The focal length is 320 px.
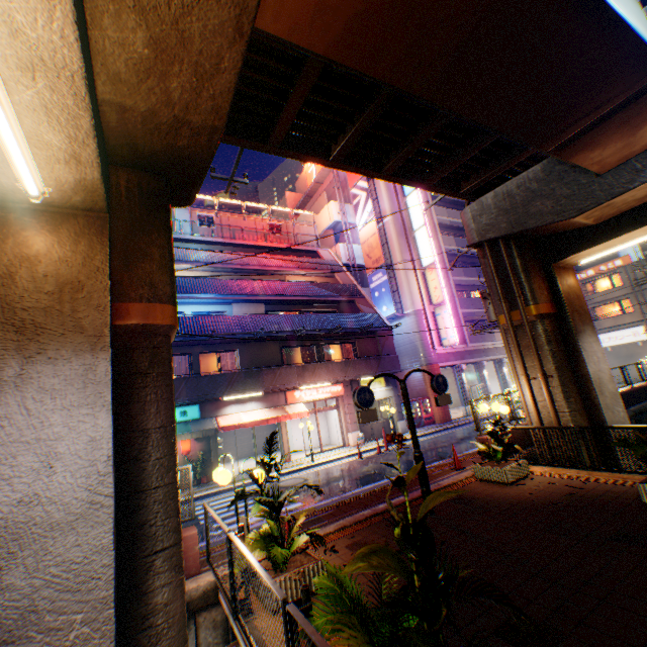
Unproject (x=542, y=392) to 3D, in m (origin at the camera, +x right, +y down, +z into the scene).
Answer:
(7.16, 2.27, 10.59)

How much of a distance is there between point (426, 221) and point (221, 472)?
1039 inches

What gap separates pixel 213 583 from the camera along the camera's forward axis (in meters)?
6.23

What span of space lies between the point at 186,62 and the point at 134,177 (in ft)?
8.54

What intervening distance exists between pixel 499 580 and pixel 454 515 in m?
2.66

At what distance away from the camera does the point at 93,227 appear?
183 inches

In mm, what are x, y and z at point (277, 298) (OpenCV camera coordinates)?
(-3148, -1695, 22141)

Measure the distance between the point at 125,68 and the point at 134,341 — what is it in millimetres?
3379

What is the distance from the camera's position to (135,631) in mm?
3986

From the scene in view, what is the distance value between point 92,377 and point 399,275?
25.9 meters

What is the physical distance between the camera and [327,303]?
2522 cm

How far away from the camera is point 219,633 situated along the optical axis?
20.4 feet

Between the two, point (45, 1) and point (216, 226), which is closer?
point (45, 1)

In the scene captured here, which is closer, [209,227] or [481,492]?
[481,492]

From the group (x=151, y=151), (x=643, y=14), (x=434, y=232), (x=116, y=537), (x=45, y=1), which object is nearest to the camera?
(x=45, y=1)

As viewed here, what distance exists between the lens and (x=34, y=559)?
3.49 m

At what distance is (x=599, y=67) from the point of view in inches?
214

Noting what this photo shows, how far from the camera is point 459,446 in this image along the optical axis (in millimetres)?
16469

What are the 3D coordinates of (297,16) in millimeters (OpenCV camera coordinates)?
(-320, -3805, 4012)

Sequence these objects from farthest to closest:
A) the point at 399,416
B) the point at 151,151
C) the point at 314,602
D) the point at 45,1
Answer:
the point at 399,416, the point at 151,151, the point at 314,602, the point at 45,1

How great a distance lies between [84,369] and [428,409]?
24566mm

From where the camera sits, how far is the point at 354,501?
32.9ft
